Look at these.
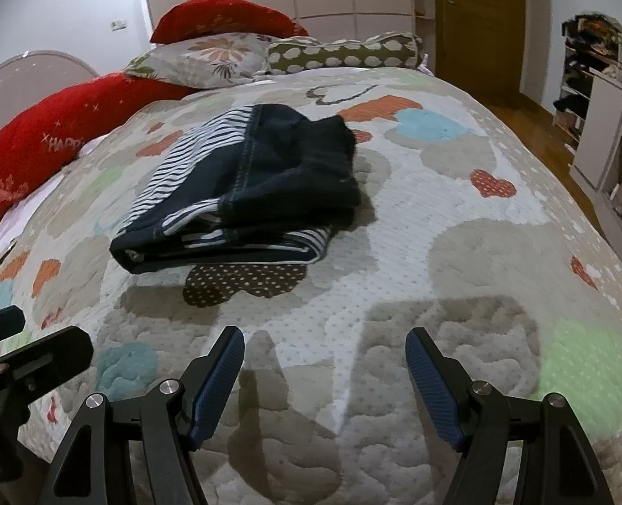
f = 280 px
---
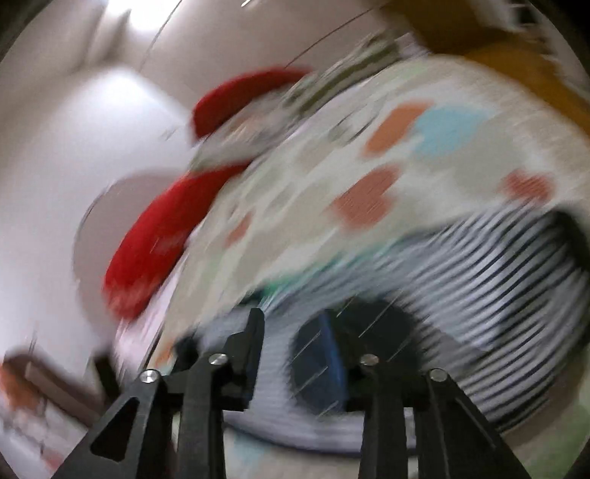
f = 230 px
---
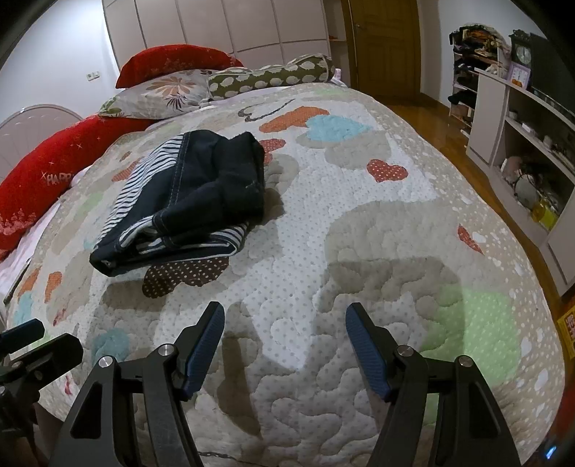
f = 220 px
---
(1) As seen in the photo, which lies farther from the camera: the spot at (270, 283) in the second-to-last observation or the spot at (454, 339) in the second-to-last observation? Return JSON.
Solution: {"estimate": "spot at (270, 283) in the second-to-last observation"}
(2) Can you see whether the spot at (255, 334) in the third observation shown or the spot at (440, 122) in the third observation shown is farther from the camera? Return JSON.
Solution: {"estimate": "spot at (440, 122) in the third observation shown"}
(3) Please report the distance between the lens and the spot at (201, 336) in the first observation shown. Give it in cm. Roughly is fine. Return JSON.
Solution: {"estimate_cm": 14}
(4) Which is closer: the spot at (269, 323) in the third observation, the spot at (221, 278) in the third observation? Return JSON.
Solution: {"estimate": "spot at (269, 323) in the third observation"}
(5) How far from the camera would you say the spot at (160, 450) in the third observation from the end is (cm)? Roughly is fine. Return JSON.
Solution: {"estimate_cm": 5}
